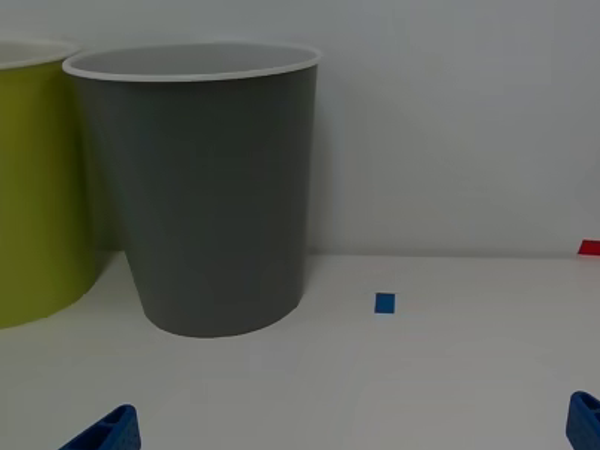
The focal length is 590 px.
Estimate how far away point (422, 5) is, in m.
0.537
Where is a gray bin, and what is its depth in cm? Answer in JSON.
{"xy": [204, 189], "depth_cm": 45.1}
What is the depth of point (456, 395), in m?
0.436
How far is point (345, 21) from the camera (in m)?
0.554
